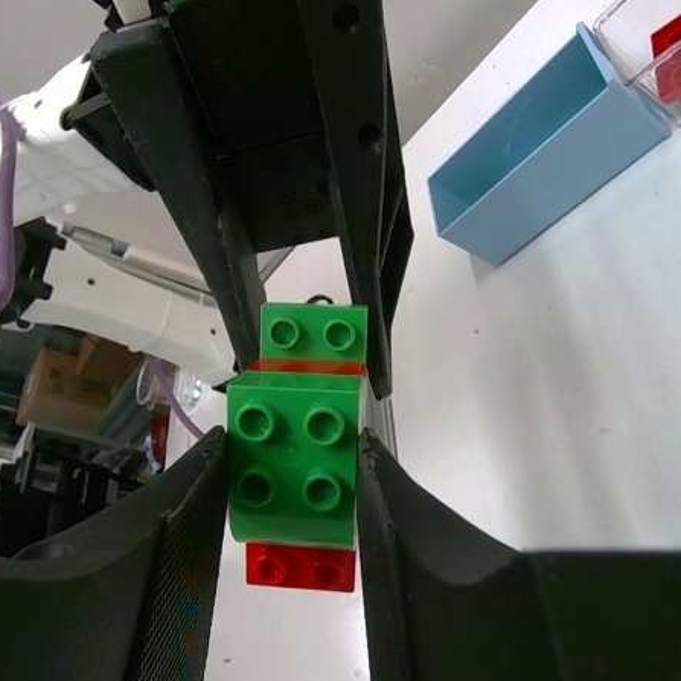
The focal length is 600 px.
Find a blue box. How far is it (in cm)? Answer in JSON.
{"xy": [575, 125], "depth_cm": 41.0}
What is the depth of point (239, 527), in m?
0.150
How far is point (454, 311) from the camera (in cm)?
56.5
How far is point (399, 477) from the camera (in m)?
0.107
